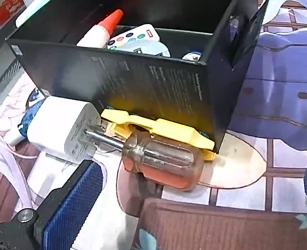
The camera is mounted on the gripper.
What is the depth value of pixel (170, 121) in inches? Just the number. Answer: 5.5
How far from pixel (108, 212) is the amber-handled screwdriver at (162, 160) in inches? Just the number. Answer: 2.0
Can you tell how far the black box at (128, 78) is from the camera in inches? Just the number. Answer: 4.8
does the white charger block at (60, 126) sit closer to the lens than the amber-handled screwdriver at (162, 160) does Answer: No
